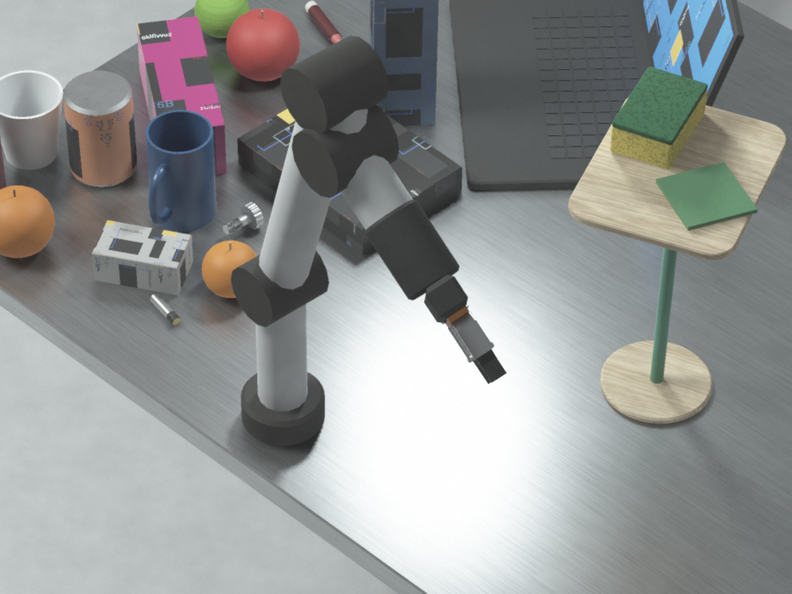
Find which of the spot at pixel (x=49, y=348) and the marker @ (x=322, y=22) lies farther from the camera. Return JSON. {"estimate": "spot at pixel (x=49, y=348)"}
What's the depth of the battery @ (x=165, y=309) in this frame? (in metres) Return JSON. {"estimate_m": 2.91}
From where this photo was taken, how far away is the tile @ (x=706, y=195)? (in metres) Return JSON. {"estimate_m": 2.62}
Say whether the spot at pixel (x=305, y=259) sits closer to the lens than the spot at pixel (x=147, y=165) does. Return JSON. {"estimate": true}
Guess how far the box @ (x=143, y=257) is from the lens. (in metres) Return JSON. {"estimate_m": 2.92}
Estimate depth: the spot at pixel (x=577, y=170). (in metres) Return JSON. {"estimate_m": 3.07}
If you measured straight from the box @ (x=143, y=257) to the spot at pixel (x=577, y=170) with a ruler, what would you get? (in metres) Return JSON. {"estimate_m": 0.49}
